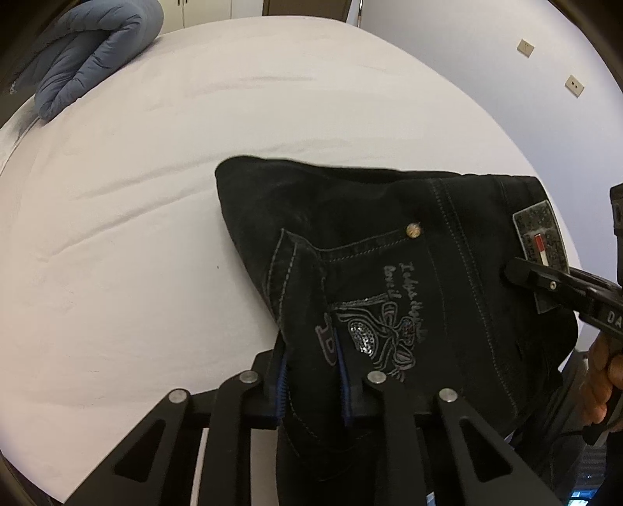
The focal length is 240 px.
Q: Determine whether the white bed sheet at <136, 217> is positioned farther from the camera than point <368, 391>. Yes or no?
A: Yes.
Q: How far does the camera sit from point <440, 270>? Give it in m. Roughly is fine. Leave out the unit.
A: 0.16
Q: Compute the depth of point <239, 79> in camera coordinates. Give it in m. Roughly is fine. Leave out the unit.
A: 0.32
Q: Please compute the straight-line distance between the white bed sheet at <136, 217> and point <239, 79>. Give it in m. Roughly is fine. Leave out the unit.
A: 0.32
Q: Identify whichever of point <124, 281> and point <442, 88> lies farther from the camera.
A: point <442, 88>
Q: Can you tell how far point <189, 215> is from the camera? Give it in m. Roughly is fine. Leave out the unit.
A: 0.20
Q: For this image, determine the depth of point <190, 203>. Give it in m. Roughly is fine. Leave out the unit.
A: 0.21
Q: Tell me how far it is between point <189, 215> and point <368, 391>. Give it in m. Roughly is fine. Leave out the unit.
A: 0.20
